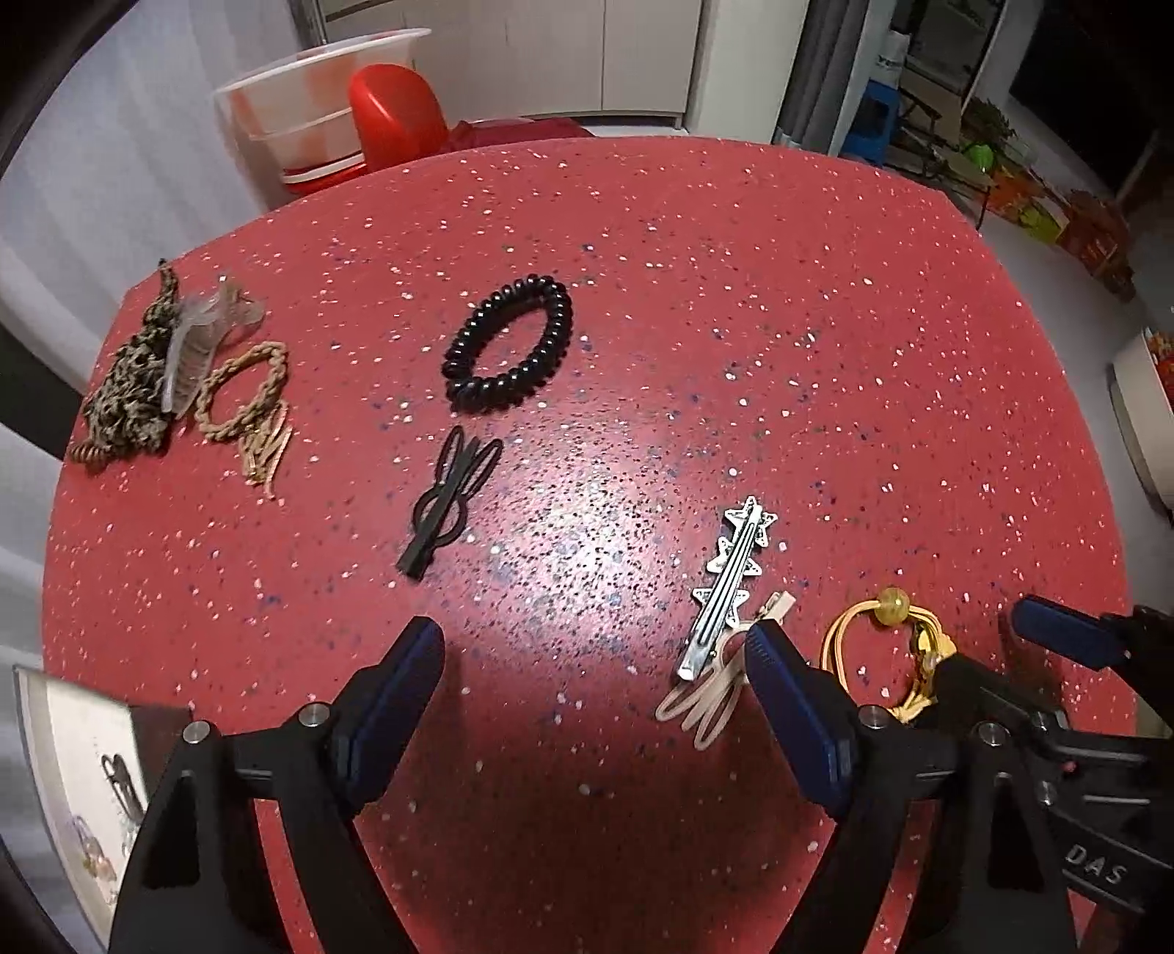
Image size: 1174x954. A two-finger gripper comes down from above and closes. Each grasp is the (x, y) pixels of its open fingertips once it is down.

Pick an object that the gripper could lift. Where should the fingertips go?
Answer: [[454, 321], [580, 379]]

